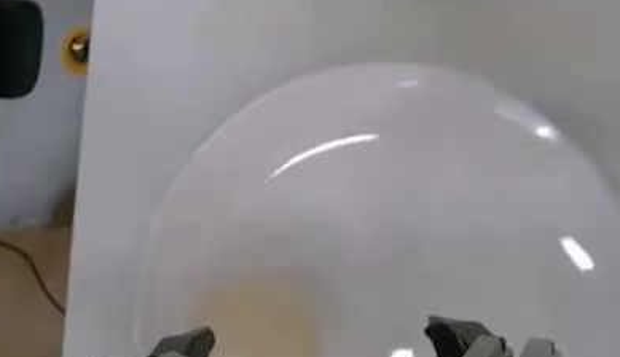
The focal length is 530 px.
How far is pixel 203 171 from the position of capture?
1.072ft

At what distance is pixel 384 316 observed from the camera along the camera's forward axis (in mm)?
339

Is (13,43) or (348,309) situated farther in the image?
(13,43)

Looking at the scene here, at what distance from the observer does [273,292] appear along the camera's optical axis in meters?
0.334

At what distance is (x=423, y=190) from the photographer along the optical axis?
0.347 m

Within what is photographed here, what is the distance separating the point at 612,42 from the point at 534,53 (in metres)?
0.059

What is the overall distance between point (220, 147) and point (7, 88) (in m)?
0.659

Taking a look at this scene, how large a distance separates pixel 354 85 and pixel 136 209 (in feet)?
0.537

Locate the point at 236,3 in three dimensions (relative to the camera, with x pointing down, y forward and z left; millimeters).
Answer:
(-121, 372, 51)

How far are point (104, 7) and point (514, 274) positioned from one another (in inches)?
13.01

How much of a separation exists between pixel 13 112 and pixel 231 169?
25.84 inches

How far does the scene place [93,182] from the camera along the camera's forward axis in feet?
1.127

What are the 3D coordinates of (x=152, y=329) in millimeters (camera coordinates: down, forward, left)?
(93, 315, 97)

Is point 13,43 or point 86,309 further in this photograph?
point 13,43

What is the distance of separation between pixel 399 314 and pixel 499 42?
0.669ft

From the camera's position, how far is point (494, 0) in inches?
15.20

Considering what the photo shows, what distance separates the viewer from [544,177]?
34.8 centimetres

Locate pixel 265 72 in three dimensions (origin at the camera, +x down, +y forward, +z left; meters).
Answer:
(-0.072, 0.365, 0.031)

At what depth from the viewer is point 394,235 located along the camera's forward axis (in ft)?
1.133

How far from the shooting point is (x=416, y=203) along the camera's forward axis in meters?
0.347

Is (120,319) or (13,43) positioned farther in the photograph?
(13,43)
